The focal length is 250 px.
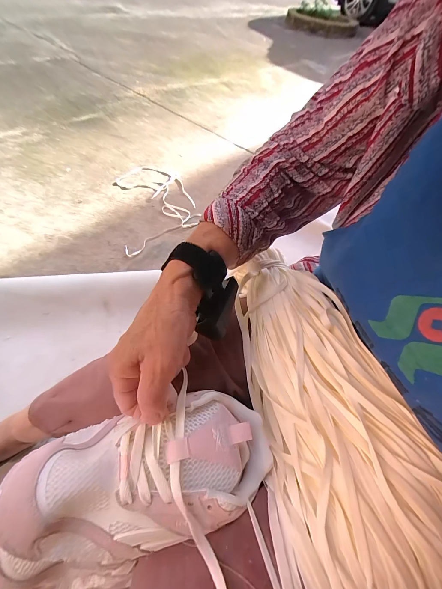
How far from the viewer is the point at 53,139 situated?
4.622 feet

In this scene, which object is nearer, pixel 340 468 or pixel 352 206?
pixel 340 468

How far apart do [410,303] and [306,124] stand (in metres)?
0.188

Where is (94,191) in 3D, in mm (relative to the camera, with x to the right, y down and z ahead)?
(-557, -452, 1095)

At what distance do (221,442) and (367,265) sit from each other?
204 millimetres

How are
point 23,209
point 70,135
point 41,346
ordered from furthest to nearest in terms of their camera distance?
point 70,135 → point 23,209 → point 41,346

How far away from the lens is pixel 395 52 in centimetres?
16.9

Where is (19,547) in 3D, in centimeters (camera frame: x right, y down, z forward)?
(-13.7, 17.2, 17.0)

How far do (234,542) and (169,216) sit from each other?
3.226 feet

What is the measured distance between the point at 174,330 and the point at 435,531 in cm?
24.7

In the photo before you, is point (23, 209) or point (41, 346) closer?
point (41, 346)

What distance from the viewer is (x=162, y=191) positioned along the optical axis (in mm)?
1112

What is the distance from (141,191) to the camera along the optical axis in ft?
3.620

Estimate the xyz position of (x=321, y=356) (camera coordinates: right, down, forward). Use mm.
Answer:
(104, 65, 259)

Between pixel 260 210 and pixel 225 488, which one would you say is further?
pixel 260 210

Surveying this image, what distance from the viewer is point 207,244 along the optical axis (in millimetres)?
227

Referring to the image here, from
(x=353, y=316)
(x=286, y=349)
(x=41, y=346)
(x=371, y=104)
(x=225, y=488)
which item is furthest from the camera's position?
(x=41, y=346)

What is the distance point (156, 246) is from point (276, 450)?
0.787m

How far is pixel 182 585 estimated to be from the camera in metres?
0.194

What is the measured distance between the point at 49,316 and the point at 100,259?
25.1 centimetres

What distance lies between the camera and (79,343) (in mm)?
656

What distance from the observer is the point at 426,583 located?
0.597ft

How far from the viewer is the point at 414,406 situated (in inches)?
8.14
